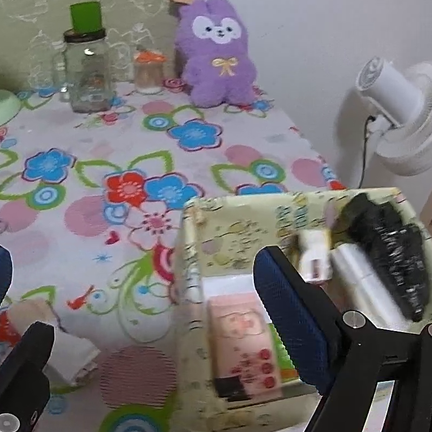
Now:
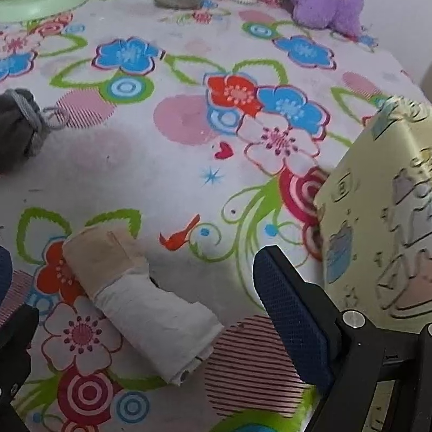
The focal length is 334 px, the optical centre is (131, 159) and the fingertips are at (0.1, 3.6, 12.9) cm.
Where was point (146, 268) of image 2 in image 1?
[58, 321]
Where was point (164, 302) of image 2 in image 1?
[64, 339]
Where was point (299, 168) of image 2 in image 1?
[170, 242]
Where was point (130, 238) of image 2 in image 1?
[48, 304]
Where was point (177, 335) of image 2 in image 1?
[71, 357]
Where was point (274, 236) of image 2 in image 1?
[145, 293]
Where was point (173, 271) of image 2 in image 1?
[75, 322]
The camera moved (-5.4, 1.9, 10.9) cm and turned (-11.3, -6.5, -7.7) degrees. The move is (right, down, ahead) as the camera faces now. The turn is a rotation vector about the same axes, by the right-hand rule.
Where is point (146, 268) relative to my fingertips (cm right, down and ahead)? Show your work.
In image 1: (58, 321)
Lens distortion: too large to triangulate
Depth ~ 15.9 cm
Right of the camera ~ 0.7 cm
Down from the camera ~ 5.4 cm
Offset = (right, down, depth) - fingertips = (0.7, 5.4, 15.9) - (0.1, 3.6, 12.9) = (0.6, 1.8, 3.0) cm
Between the fingers? no
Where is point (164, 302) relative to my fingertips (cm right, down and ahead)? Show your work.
In image 1: (64, 339)
Lens distortion: too large to triangulate
Depth ~ 14.1 cm
Right of the camera ~ 1.5 cm
Down from the camera ~ 6.5 cm
Offset = (right, down, depth) - fingertips = (1.5, 6.5, 14.1) - (0.1, 3.6, 12.9) = (1.4, 2.9, 1.2) cm
Between the fingers? no
